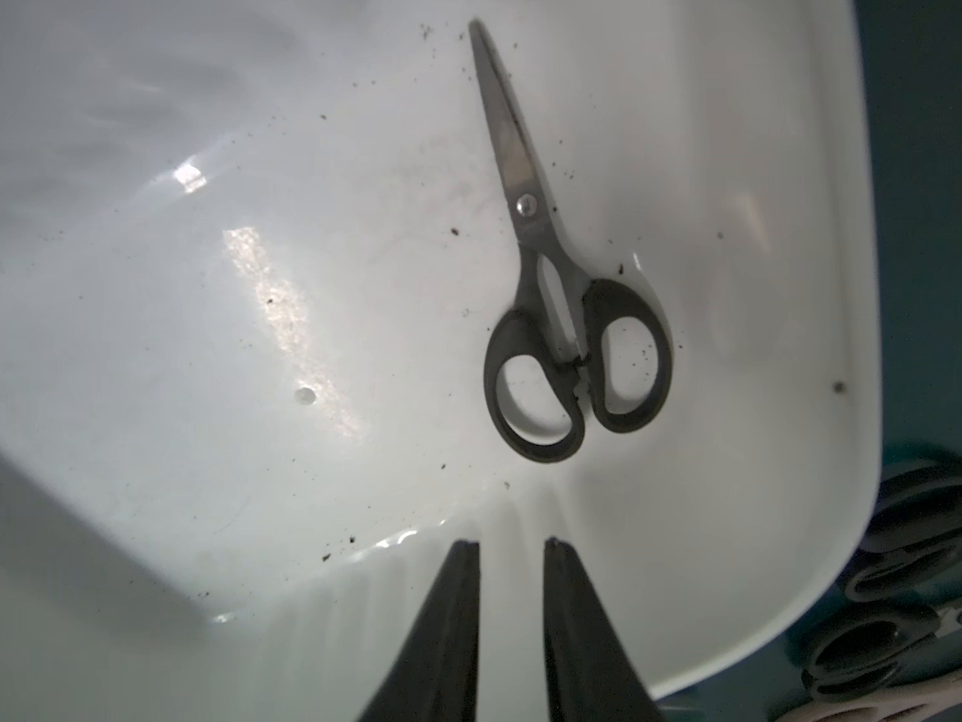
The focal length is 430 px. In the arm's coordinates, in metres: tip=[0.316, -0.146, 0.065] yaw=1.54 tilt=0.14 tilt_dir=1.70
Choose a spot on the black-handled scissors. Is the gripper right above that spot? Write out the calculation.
Black-handled scissors: pixel (604, 301)
Spot straight below the gripper: (495, 423)
Error right in the image ≈ 0.034 m
Error up in the image ≈ 0.038 m
Image right, in the arm's axes = (cos(yaw), sin(yaw)) = (cos(1.54), sin(1.54)) = (0.031, 1.000)
Image up, in the arm's axes = (-sin(yaw), cos(yaw)) = (-1.000, 0.031)
Move = error right × image right + error up × image up = 0.034 × (0.031, 1.000) + 0.038 × (-1.000, 0.031) = (-0.037, 0.035) m
New position = tip + move = (0.316, -0.146) + (-0.037, 0.035) = (0.279, -0.111) m
Length of the move = √((-0.037)² + 0.035²) = 0.051 m
Lined up (within 0.02 m)? 0.051 ≥ 0.02, so no
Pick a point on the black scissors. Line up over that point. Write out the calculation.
Black scissors: pixel (939, 503)
Spot straight below the gripper: (495, 423)
Error right in the image ≈ 0.189 m
Error up in the image ≈ -0.059 m
Image right, in the arm's axes = (cos(yaw), sin(yaw)) = (cos(1.54), sin(1.54)) = (0.031, 1.000)
Image up, in the arm's axes = (-sin(yaw), cos(yaw)) = (-1.000, 0.031)
Move = error right × image right + error up × image up = 0.189 × (0.031, 1.000) + (-0.059) × (-1.000, 0.031) = (0.065, 0.187) m
New position = tip + move = (0.316, -0.146) + (0.065, 0.187) = (0.381, 0.041) m
Length of the move = √(0.065² + 0.187²) = 0.198 m
Already lined up (within 0.02 m)? 0.198 ≥ 0.02, so no
